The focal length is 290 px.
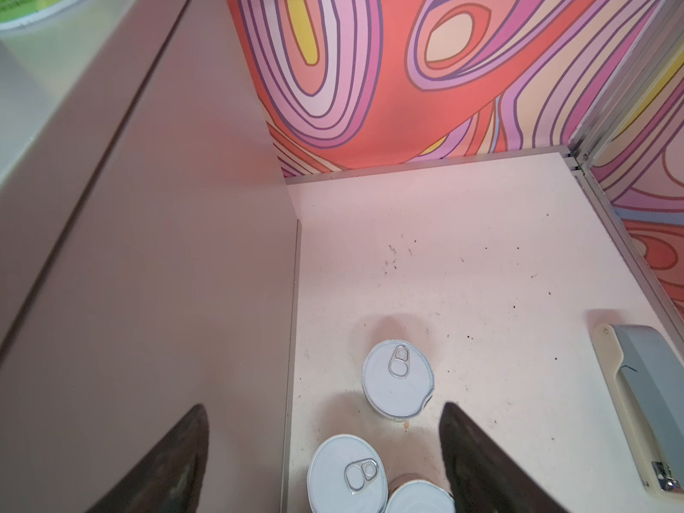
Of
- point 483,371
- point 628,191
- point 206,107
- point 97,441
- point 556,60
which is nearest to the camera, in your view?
point 97,441

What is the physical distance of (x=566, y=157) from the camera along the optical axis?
0.551 meters

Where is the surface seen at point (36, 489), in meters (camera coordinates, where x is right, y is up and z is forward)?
(-0.087, -0.062, 0.075)

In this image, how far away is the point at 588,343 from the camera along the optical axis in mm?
374

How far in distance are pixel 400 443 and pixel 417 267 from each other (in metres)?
0.217

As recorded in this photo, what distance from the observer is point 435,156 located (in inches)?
22.27

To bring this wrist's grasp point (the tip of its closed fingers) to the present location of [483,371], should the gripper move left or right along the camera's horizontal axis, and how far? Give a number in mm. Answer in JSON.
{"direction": "right", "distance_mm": 179}

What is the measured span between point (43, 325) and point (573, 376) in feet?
1.530

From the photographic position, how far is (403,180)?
1.733 ft

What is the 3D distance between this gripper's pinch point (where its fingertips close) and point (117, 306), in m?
0.086

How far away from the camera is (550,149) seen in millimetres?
548

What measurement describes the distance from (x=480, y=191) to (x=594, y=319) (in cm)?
22.6

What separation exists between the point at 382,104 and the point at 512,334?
1.220ft

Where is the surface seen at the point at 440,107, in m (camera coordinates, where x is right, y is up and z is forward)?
(0.159, 0.230, 0.489)

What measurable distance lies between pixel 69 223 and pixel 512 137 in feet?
2.068

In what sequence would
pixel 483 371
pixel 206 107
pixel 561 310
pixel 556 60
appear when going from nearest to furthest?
pixel 206 107, pixel 483 371, pixel 561 310, pixel 556 60

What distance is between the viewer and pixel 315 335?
0.403 metres

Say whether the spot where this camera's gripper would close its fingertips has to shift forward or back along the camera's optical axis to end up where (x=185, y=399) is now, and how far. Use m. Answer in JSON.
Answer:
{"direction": "forward", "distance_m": 0.054}

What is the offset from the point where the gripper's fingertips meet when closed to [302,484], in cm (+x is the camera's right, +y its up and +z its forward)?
(-3.7, -19.1, 22.8)

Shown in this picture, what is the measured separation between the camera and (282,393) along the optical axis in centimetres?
34.0

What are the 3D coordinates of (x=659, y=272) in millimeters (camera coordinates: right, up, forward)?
(455, -22, 454)

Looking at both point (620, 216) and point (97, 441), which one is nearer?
point (97, 441)

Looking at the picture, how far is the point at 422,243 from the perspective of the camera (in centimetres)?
46.1

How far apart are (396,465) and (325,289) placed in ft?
0.721

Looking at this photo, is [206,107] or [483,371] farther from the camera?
[483,371]

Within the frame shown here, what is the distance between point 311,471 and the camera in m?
0.277

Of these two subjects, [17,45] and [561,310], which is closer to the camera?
[17,45]
